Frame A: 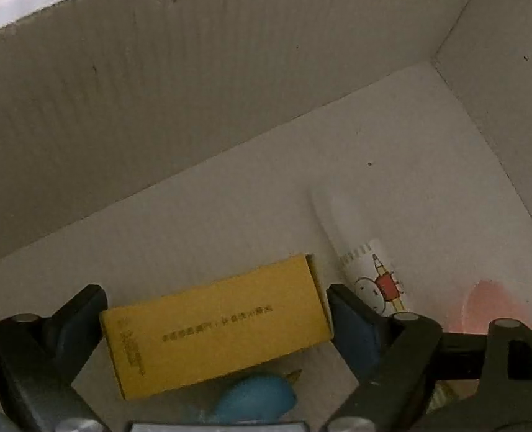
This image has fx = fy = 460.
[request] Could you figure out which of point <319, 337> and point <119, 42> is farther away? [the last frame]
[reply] point <319, 337>
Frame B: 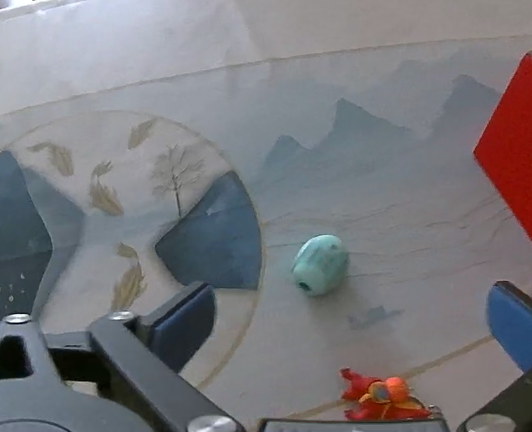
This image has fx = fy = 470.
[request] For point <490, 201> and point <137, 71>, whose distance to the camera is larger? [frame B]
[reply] point <137, 71>
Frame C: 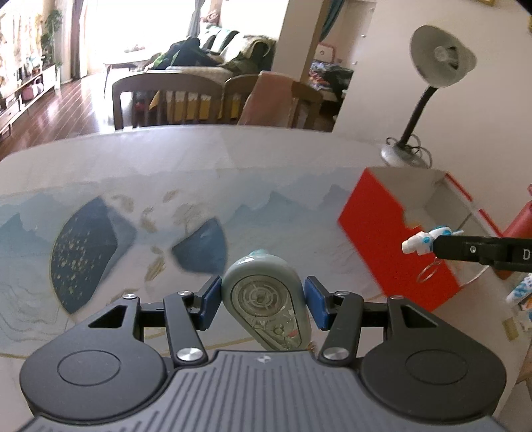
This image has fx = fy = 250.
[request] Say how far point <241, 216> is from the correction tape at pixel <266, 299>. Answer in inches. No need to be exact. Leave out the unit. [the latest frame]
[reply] 9
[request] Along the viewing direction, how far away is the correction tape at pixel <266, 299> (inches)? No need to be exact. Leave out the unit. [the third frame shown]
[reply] 5
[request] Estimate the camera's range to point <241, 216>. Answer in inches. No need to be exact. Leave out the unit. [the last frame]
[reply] 14
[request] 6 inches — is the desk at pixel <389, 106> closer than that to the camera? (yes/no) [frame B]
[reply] No
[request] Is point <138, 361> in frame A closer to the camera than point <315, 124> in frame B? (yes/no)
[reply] Yes
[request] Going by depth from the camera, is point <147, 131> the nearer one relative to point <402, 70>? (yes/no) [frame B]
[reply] Yes
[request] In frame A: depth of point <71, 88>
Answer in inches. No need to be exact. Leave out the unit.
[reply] 4
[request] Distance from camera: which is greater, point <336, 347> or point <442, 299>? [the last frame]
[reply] point <442, 299>
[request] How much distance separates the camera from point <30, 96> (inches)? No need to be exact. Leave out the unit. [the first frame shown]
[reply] 4
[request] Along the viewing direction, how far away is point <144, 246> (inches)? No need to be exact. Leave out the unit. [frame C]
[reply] 11
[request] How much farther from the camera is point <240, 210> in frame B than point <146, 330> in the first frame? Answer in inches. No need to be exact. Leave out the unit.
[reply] 7
